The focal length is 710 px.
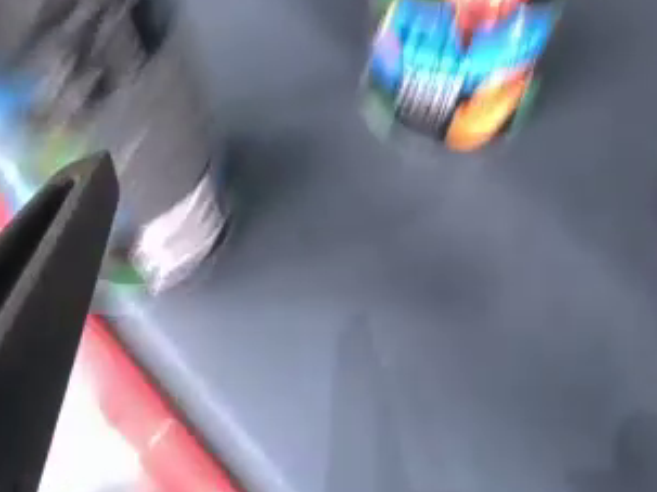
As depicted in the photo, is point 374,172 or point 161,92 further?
point 374,172

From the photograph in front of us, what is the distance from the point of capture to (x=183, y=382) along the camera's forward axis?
22.5 centimetres

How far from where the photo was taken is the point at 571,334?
0.770 ft

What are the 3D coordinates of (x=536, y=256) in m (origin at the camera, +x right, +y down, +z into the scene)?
(0.071, 0.003, 0.246)

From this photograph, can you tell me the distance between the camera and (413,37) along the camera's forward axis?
214 mm

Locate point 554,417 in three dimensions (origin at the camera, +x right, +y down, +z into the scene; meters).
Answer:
(0.069, 0.052, 0.223)

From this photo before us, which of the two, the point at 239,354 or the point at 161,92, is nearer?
the point at 161,92

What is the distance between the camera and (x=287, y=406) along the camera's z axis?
0.222 metres

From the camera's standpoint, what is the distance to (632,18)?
29.1 cm

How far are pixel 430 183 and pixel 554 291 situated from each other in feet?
0.188

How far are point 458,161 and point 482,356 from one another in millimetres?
74

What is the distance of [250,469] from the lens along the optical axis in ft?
0.702

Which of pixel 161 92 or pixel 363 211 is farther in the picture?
pixel 363 211

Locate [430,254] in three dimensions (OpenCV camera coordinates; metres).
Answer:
(0.034, 0.003, 0.246)

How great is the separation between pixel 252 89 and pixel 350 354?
0.384ft

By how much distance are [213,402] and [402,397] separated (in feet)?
0.191

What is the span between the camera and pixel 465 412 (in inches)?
8.76

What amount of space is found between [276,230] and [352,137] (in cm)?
4.9

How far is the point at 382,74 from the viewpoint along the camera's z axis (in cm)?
24.7

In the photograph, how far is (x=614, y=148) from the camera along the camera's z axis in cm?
26.6

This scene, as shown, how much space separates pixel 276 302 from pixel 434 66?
0.092m
